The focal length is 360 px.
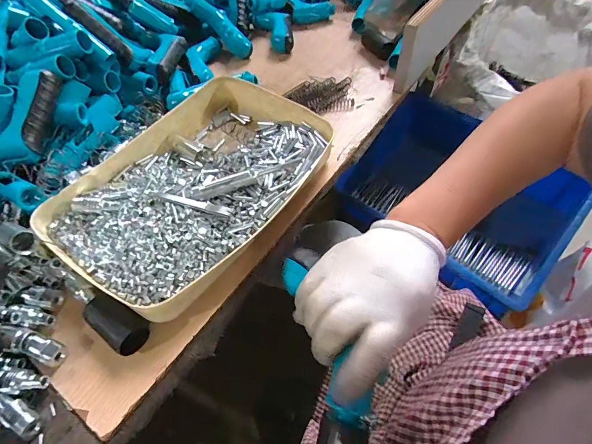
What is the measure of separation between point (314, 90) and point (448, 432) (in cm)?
49.4

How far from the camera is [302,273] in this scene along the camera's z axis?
1.015ft

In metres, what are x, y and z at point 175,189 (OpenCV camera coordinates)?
(-0.151, -0.041, 0.446)

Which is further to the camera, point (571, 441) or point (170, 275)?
point (170, 275)

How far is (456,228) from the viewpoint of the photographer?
0.30 m

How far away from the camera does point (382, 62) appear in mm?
632

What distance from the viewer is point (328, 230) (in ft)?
2.04

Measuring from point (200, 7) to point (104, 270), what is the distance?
1.703ft

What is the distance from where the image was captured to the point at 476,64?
684 mm

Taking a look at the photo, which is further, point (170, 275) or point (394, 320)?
point (170, 275)

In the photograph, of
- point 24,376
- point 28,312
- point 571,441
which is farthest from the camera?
point 28,312

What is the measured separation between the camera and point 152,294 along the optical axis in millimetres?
339

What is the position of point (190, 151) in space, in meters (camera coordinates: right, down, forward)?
(-0.144, -0.095, 0.484)

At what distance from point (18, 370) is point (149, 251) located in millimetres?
160

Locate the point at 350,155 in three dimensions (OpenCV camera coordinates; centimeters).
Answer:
(7.6, -9.3, 50.0)

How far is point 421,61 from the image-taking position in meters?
0.85

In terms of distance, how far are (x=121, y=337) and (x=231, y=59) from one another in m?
0.52

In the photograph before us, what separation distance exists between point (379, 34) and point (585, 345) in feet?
1.94

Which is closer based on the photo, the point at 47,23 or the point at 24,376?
the point at 24,376

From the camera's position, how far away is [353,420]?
0.24 meters

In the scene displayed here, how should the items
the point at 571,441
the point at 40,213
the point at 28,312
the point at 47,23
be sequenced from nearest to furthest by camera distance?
the point at 571,441 < the point at 28,312 < the point at 40,213 < the point at 47,23

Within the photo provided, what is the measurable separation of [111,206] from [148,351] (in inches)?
7.23

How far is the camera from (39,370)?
0.34m
